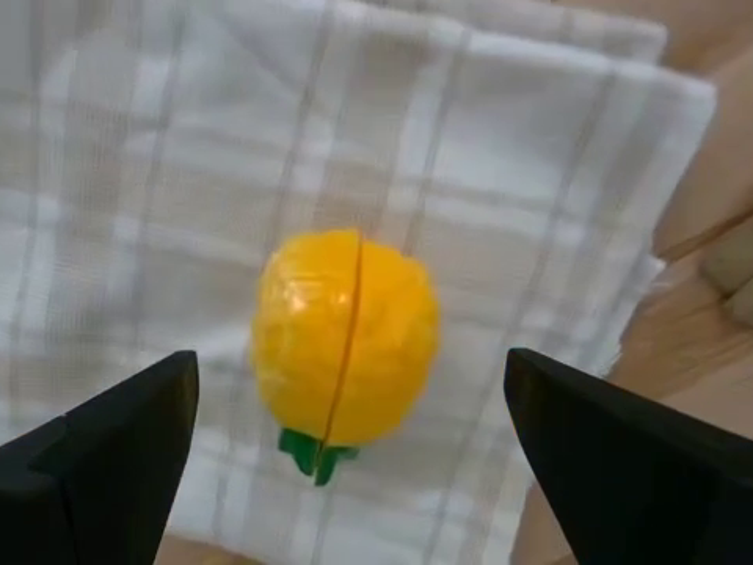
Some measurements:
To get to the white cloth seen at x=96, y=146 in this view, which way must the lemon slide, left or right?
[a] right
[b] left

b

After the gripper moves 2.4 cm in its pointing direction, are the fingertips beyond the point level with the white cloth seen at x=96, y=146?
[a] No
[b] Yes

a

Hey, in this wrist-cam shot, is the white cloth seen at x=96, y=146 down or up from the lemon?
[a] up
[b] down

a

